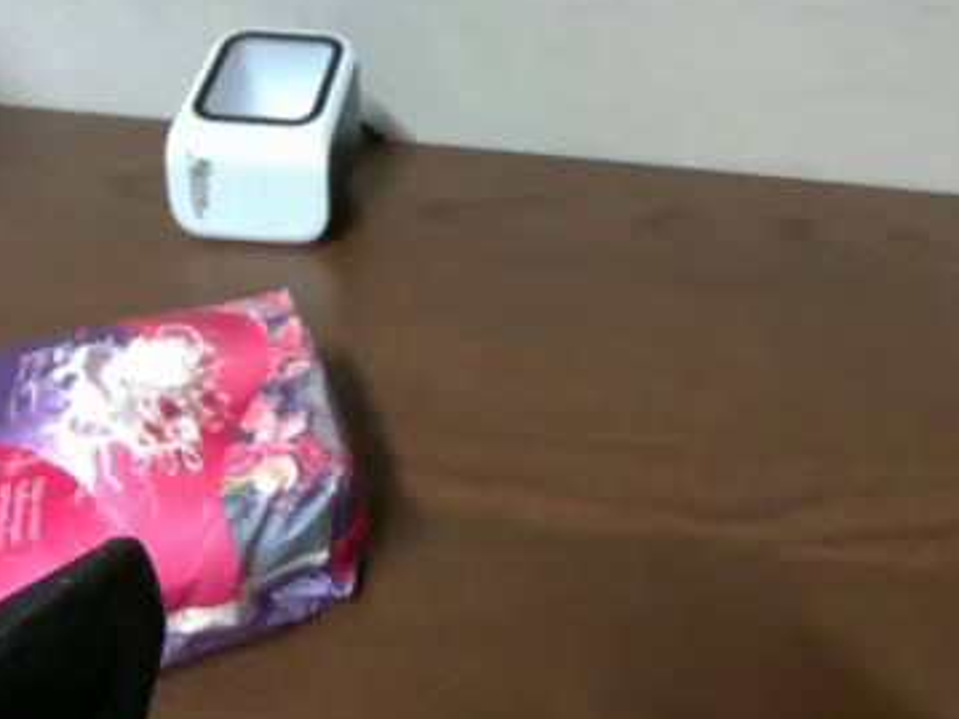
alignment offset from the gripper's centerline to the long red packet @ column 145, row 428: 13 cm left, then 7 cm down
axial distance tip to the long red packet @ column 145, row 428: 15 cm
